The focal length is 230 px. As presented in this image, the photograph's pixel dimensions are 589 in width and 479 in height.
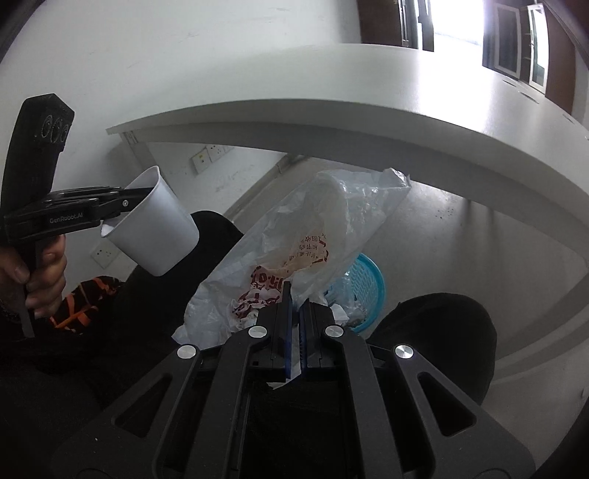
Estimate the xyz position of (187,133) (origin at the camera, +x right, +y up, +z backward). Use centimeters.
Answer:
(-15.3, 14.5, -28.3)

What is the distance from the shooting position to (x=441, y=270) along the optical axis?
0.765 meters

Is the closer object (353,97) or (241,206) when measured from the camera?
(353,97)

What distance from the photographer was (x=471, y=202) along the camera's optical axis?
0.957m

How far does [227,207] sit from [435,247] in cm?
99.3

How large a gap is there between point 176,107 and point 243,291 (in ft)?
0.908

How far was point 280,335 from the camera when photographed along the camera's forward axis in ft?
0.260

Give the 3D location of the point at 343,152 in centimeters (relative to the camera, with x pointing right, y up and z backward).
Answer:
(4.2, 6.6, -17.5)

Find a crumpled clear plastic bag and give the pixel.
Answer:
(313, 240)

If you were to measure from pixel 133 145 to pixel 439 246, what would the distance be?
1.177 meters

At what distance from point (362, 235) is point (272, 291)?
59 millimetres

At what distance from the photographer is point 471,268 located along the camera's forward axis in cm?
73.2

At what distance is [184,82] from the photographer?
2.123ft

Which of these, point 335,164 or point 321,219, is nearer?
point 321,219

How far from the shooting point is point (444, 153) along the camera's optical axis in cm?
12.1

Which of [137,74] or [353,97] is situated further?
[137,74]

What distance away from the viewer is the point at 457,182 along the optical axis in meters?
0.134

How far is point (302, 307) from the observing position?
0.099m
